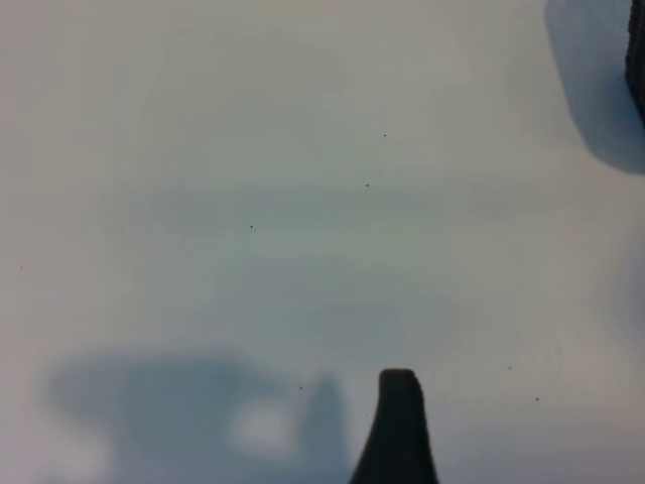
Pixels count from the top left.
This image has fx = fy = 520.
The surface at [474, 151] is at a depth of 0.377 m.
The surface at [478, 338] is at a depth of 0.307 m.
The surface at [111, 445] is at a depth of 0.274 m.
